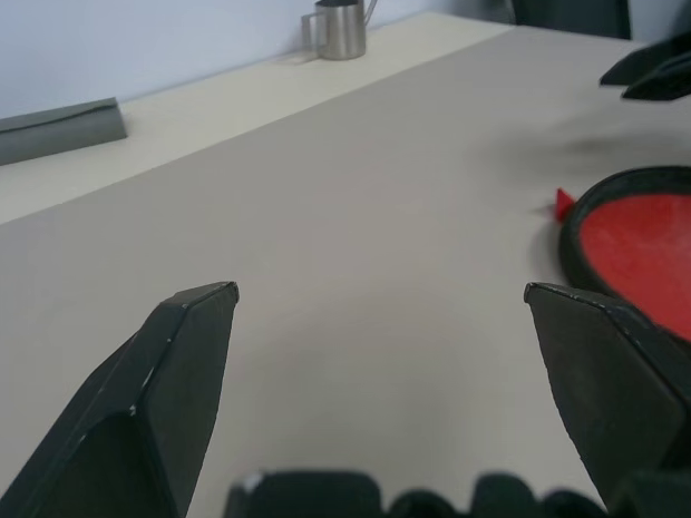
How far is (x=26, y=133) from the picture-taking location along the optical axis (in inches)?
19.84

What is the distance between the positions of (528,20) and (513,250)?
73.8 cm

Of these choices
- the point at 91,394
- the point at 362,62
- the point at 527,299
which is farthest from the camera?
the point at 362,62

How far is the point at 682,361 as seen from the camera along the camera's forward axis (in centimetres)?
6.4

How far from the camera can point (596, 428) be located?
0.074 m

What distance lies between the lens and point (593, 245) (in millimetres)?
307

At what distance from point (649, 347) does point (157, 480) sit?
7.6 centimetres

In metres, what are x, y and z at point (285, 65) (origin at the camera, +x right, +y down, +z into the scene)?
(-0.103, -0.334, 0.761)

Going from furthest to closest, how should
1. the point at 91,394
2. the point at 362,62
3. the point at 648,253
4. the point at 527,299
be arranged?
the point at 362,62 > the point at 648,253 > the point at 527,299 > the point at 91,394

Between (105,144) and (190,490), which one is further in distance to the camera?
(105,144)

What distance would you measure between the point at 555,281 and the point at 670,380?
0.249 m

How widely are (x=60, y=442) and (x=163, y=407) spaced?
1.3 cm

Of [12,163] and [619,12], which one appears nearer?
[12,163]

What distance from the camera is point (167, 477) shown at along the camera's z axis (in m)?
0.064

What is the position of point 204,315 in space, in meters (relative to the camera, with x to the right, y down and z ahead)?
(-0.026, 0.010, 0.081)

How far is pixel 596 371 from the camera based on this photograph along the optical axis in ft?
0.245

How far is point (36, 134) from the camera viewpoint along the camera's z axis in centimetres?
50.7

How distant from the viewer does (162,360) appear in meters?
0.064

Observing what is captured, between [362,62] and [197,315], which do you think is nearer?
[197,315]

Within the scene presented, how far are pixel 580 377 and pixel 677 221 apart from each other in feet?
1.050

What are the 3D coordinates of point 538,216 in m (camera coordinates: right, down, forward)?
(0.155, -0.034, 0.354)

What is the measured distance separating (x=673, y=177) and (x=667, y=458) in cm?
36.2

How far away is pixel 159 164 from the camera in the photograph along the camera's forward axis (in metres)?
0.484
